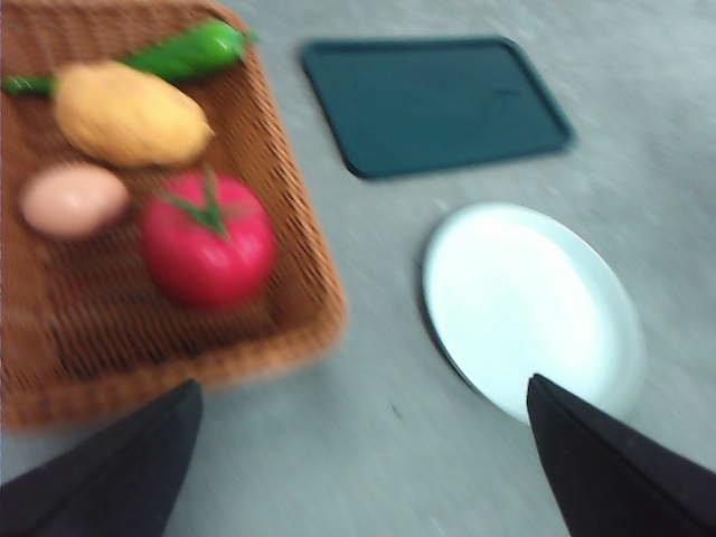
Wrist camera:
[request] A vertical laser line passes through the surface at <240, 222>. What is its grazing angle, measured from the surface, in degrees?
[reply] about 79 deg
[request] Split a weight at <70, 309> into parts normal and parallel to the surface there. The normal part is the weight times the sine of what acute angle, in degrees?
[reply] about 89 deg
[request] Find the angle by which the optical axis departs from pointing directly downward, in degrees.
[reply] about 32 deg
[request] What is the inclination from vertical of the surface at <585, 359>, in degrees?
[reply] about 89 deg
